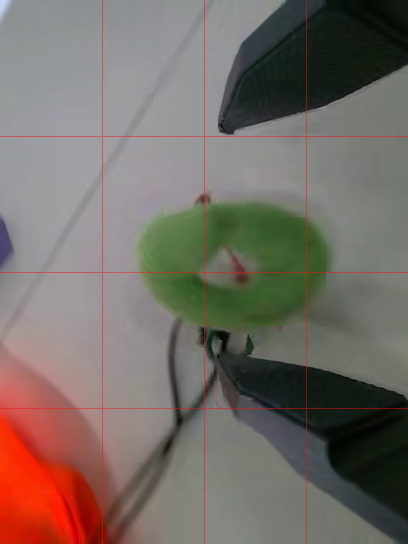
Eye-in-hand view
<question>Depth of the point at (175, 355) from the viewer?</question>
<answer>17.4 cm</answer>
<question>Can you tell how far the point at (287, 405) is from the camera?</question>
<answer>6.6 cm</answer>
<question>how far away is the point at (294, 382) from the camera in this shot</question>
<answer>7.7 cm</answer>
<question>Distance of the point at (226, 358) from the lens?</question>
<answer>10.0 cm</answer>
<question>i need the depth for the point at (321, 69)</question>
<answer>7.1 cm</answer>
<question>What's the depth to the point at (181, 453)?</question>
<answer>16.1 cm</answer>
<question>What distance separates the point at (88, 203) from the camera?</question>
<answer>25.4 cm</answer>
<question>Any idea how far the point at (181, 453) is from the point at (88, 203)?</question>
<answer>18.5 cm</answer>
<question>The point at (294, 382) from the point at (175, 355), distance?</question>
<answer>10.5 cm</answer>
